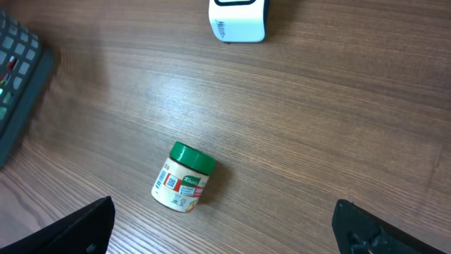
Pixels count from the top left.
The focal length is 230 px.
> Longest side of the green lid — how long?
62 mm
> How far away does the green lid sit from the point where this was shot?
303 mm
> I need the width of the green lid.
23 mm
